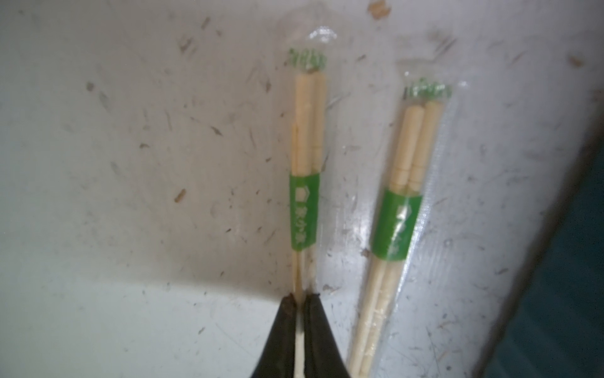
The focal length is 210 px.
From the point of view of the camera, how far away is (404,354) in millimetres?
115

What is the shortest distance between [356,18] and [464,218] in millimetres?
80

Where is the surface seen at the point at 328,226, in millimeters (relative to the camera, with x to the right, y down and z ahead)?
(11, 15, 86)

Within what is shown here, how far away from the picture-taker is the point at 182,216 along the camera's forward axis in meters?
0.084

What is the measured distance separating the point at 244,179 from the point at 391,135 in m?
0.055

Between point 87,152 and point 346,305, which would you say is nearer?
point 87,152

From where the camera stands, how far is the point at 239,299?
10.0cm

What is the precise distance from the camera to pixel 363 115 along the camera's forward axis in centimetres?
7.1

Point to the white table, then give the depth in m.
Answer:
(130, 196), 0.081 m

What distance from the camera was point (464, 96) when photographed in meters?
0.069

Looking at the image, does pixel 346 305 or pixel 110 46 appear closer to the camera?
pixel 110 46

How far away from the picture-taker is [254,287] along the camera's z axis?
0.320ft

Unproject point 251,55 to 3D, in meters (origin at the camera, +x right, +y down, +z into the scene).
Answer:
(-0.015, -0.038, 0.065)

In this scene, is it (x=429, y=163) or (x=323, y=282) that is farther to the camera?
(x=323, y=282)

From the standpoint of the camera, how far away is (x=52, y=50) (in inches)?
2.51

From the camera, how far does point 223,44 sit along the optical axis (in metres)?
0.064

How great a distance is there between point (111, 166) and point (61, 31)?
0.039 meters

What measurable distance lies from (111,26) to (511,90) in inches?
4.93
